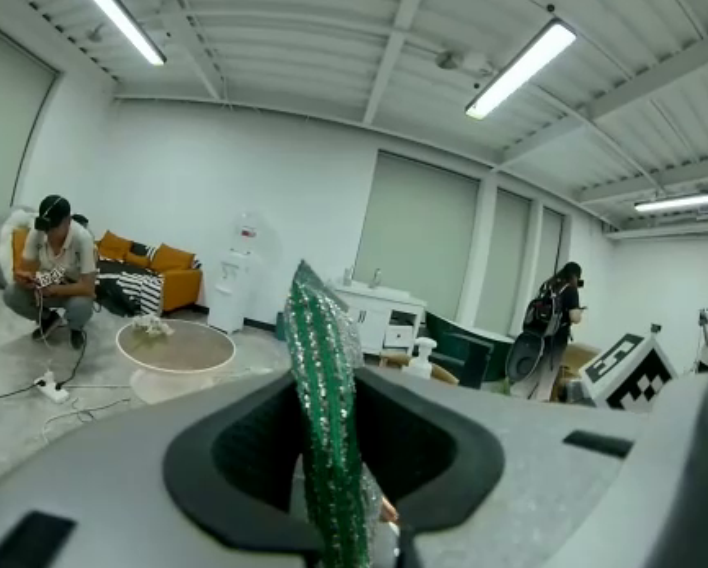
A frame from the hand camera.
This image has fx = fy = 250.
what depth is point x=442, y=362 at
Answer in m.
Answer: 0.559 meters.
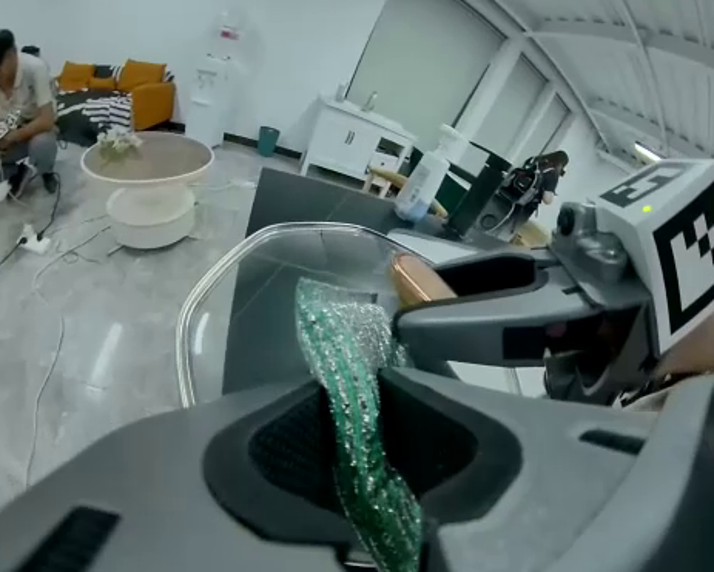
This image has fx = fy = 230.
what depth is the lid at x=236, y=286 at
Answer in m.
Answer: 0.172 meters.
